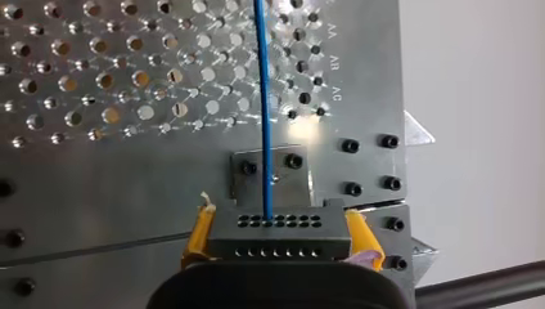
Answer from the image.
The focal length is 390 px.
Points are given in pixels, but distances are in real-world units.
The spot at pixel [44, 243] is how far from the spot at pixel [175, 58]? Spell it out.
One hundred thirty-four millimetres.

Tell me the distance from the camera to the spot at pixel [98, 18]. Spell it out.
Two hundred twenty-one millimetres.

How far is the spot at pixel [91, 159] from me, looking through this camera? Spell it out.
Two hundred twenty-nine millimetres.

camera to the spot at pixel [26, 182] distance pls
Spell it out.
Two hundred twenty-two millimetres.

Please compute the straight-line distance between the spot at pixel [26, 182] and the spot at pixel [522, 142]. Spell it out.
Three hundred seventy-nine millimetres.

